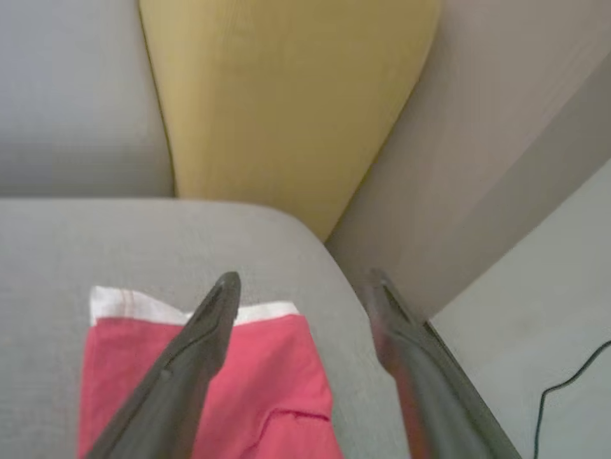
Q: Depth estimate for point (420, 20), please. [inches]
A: Around 15.9 in
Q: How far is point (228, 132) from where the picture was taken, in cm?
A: Around 42.6 cm
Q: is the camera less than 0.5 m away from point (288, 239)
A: Yes
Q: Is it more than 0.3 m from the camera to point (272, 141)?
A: Yes
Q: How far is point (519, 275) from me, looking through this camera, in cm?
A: Around 56.3 cm
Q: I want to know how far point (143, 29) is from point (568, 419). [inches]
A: Around 44.6 in
